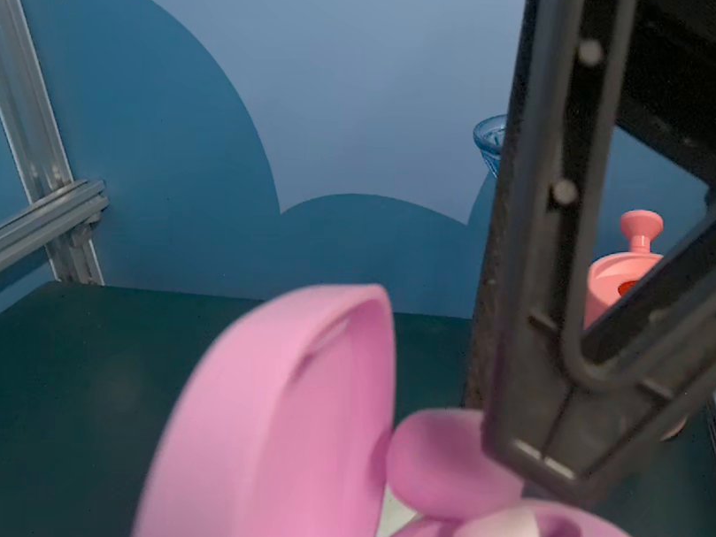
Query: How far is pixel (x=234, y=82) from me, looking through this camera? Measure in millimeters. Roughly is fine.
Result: 641
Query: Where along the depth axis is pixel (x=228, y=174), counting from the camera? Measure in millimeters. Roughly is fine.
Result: 693
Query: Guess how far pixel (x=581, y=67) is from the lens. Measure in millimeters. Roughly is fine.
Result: 62
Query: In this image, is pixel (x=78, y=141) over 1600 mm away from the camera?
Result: no
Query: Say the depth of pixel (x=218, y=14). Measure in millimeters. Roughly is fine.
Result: 612
